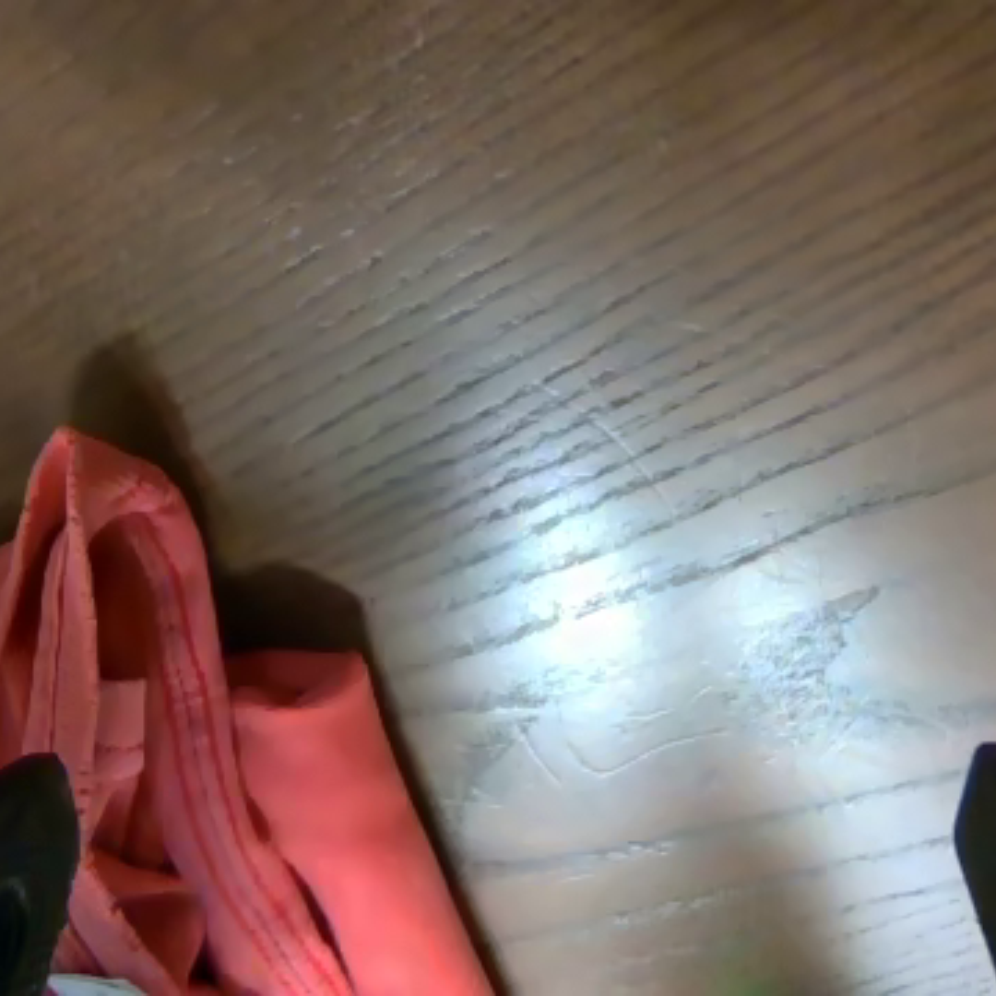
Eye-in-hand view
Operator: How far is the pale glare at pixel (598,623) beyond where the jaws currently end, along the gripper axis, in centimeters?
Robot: 8.4 centimeters
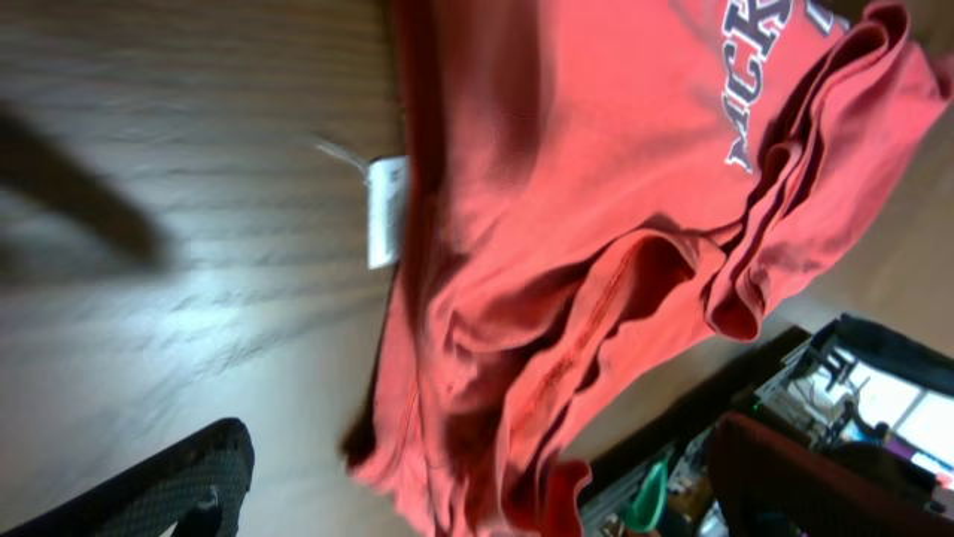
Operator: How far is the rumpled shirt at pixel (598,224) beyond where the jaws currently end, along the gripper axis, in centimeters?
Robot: 8.4 centimeters
